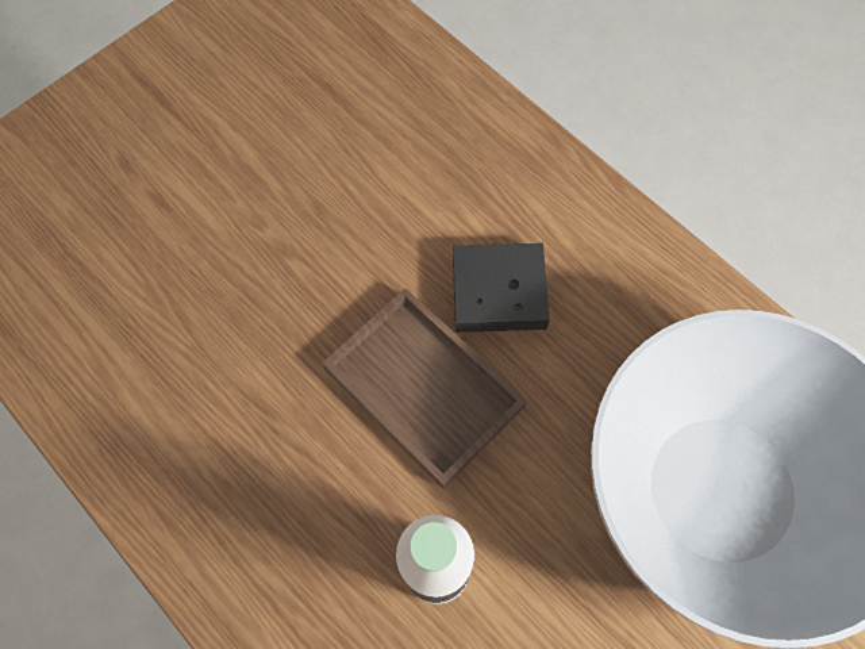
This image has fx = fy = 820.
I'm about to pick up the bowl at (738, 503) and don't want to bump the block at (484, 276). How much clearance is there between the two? around 0.096 m
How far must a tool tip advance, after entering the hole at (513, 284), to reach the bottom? around 0.006 m
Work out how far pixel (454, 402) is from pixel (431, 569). around 0.227 m
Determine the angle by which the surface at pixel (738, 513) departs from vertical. around 90°
